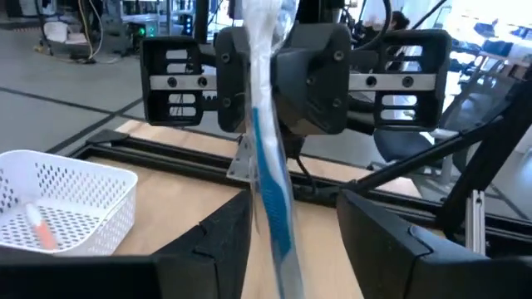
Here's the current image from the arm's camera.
Distance from the claw tips to the wrapped toothbrush at (268, 158) is estimated at 2.5 centimetres.
